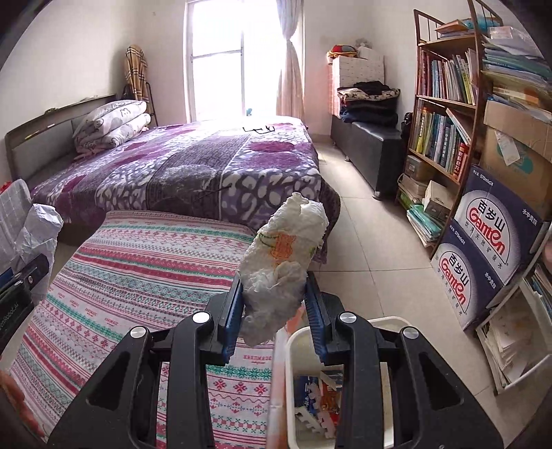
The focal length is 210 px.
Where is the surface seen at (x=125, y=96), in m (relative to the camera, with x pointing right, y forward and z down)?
(-1.755, 1.657, -1.500)

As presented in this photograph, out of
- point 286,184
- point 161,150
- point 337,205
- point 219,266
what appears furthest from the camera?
point 161,150

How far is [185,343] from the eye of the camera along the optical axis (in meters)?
0.060

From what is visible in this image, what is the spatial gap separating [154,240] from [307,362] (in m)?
0.450

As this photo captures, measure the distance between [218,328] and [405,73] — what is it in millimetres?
1934

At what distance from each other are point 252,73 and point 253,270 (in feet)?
8.822

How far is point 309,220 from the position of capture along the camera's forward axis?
0.110 metres

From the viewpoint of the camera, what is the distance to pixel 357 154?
1443 mm

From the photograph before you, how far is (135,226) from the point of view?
1.691 ft

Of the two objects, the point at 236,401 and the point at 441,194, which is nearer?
the point at 236,401

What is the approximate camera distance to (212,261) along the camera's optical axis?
42.2 centimetres

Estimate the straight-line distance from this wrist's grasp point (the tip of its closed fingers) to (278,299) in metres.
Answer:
0.032

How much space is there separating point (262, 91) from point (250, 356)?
2.640m

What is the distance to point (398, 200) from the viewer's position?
1114 millimetres

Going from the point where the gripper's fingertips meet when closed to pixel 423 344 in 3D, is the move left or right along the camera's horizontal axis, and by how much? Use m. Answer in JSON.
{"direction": "right", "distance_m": 0.051}

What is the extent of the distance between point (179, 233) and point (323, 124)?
2313mm

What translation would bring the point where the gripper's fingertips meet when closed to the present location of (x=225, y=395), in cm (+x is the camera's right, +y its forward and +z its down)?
(-6.9, 8.4, 19.2)

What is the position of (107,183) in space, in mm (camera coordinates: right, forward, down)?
(-657, 624, -165)

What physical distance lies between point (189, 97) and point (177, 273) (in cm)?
265.0

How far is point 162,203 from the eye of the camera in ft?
1.921

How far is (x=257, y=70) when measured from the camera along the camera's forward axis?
202.6 cm

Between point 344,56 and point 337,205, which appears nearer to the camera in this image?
point 337,205

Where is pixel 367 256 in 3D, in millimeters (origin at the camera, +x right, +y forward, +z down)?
(377, 817, 125)

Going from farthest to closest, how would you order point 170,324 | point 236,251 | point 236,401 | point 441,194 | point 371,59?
point 371,59 > point 441,194 > point 236,251 > point 170,324 > point 236,401

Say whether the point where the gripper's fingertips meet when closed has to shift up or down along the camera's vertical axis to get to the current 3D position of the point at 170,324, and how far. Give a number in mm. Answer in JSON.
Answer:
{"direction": "down", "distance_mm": 129}

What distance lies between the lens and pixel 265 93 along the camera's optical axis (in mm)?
2203
